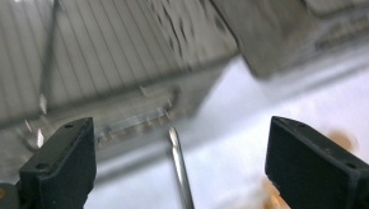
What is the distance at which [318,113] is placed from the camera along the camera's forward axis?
0.235m

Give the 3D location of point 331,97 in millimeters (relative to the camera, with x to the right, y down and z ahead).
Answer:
(123, -6, 245)

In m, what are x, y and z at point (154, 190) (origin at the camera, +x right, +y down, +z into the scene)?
(-0.020, 0.057, 0.180)

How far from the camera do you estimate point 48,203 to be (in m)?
0.061

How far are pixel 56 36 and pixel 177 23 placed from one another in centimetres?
9.7

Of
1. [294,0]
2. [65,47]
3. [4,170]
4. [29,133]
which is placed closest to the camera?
[29,133]

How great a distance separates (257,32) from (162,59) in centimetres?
7.6

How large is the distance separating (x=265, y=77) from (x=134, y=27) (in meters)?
0.116

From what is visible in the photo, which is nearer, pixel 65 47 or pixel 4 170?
pixel 4 170

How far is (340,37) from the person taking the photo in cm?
22.8

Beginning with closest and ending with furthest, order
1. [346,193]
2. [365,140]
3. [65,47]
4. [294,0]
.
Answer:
1. [346,193]
2. [294,0]
3. [65,47]
4. [365,140]

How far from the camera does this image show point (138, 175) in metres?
0.182

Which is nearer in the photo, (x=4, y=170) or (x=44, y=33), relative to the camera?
(x=4, y=170)

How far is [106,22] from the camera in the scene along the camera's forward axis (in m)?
0.231

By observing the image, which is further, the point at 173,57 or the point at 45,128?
the point at 173,57

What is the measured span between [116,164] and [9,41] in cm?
12.9

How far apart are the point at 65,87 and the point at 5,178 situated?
0.074m

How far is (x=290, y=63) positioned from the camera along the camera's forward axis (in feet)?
0.738

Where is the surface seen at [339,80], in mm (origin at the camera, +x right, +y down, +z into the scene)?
(134, -20, 255)

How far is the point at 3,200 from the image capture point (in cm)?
5.7

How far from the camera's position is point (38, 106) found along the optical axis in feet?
0.614

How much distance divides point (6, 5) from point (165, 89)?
6.88 inches

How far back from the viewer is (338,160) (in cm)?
7.1
